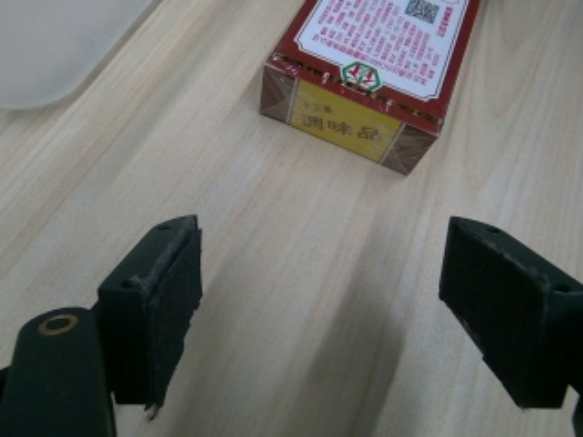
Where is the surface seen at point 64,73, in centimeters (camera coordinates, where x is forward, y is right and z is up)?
(13.8, -8.0, 5.1)

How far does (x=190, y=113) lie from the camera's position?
14.2 cm

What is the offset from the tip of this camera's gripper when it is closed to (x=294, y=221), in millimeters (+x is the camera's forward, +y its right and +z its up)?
(17, -8, 7)

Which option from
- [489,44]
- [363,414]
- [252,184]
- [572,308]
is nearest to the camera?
[572,308]

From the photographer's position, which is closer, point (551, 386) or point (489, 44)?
point (551, 386)

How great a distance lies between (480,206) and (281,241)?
74 mm

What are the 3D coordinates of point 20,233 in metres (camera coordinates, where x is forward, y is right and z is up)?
(0.117, -0.081, -0.005)

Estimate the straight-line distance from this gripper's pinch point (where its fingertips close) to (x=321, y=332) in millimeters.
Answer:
27

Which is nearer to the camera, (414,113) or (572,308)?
(572,308)

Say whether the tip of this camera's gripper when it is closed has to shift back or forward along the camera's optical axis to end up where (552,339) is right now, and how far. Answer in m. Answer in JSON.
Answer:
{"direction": "back", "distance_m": 0.046}

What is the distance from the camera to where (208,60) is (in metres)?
0.15

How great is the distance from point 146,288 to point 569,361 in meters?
0.07

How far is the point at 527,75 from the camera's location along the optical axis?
17.4 centimetres

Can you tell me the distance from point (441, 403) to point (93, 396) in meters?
0.10

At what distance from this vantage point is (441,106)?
128 millimetres

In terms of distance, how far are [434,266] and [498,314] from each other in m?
0.05

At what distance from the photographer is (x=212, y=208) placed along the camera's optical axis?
0.13 m

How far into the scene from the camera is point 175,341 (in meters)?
0.08

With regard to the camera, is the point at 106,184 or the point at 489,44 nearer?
the point at 106,184

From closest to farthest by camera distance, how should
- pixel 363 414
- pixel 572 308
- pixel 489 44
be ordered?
pixel 572 308
pixel 363 414
pixel 489 44

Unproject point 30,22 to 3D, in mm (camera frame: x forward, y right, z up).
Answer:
(148, -99, 74)

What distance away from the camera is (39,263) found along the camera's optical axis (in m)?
0.11

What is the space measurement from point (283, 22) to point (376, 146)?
0.239 feet

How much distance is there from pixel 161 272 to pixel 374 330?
2.91 inches

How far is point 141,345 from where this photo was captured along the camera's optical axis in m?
0.06

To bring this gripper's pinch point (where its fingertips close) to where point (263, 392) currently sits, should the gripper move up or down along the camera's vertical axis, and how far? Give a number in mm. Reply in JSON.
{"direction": "down", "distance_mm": 40}

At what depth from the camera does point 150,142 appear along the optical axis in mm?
135
